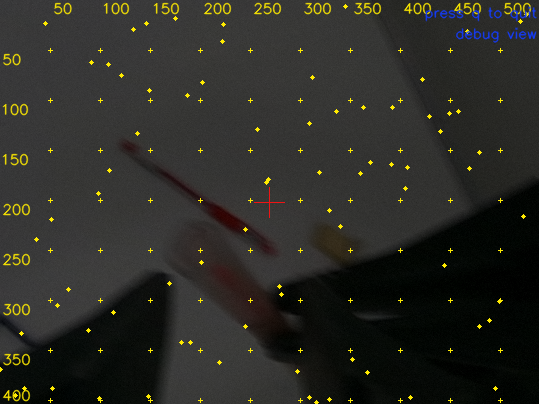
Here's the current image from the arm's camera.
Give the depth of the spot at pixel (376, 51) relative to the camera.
25.8in.
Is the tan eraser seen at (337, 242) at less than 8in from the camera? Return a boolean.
False
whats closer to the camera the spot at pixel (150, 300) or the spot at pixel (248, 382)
The spot at pixel (150, 300).
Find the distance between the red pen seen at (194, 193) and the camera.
16.6in.
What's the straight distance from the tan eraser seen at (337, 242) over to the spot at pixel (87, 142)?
9.3in.
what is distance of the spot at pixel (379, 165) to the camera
23.0in.
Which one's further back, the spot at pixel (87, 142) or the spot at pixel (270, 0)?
The spot at pixel (270, 0).
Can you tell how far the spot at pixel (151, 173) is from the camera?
16.1in.
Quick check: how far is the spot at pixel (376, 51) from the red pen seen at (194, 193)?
13.6in.
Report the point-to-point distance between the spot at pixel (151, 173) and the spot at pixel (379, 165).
10.8in.
